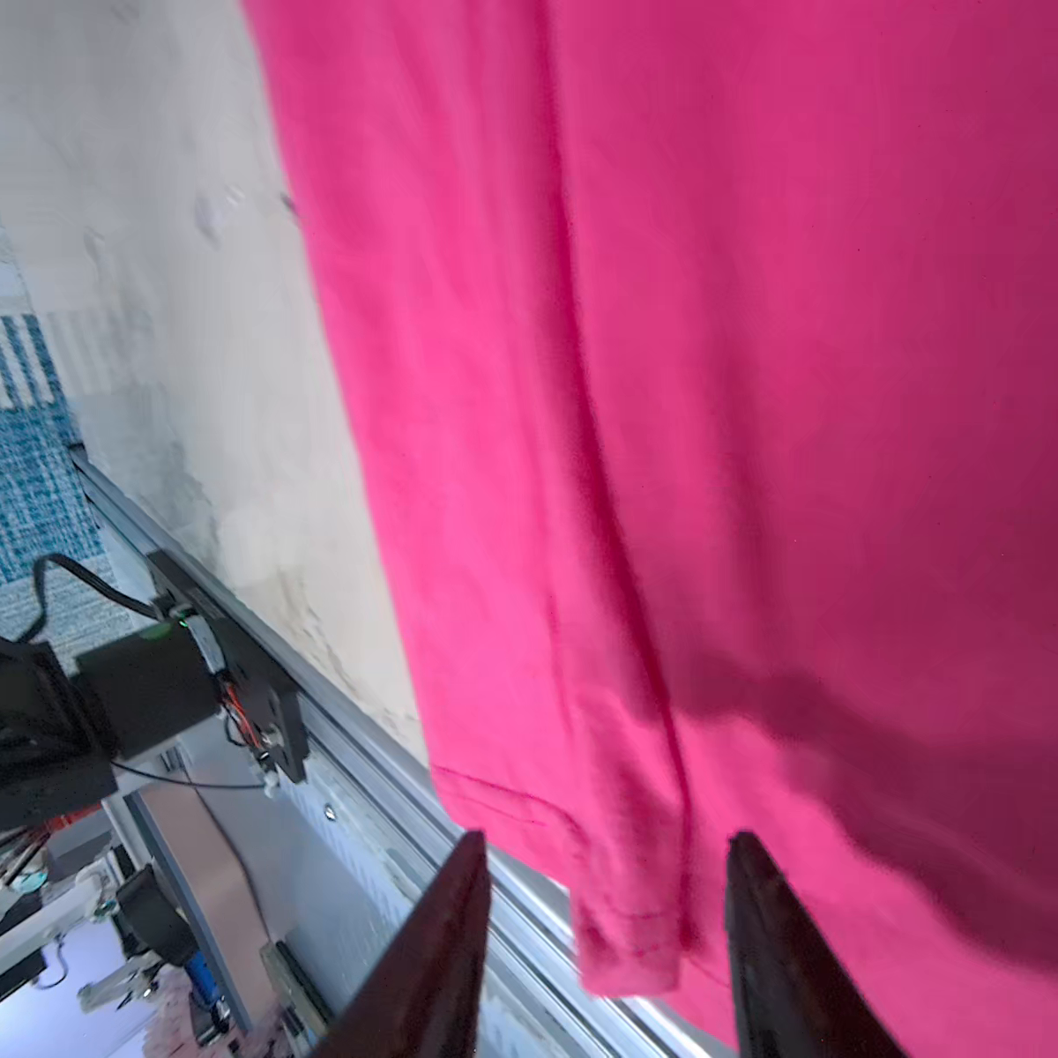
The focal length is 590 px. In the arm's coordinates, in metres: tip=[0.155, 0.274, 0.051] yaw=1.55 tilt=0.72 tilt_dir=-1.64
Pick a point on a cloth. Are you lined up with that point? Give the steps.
Cloth: at (897, 354)
Going straight down, the gripper lands at: (696, 758)
Error right in the image ≈ 0.022 m
Error up in the image ≈ 0.072 m
Image right, in the arm's axes = (cos(yaw), sin(yaw)) = (cos(1.55), sin(1.55)) = (0.021, 1.000)
Image up, in the arm's axes = (-sin(yaw), cos(yaw)) = (-1.000, 0.021)
Move = error right * image right + error up * image up = 0.022 * (0.021, 1.000) + 0.072 * (-1.000, 0.021) = (-0.072, 0.024) m
Goal = tip + move = (0.155, 0.274) + (-0.072, 0.024) = (0.083, 0.298) m
Distance to move = sqrt((-0.072)^2 + 0.024^2) = 0.076 m
Lined up (within 0.02 m)? 0.076 >= 0.02, so no
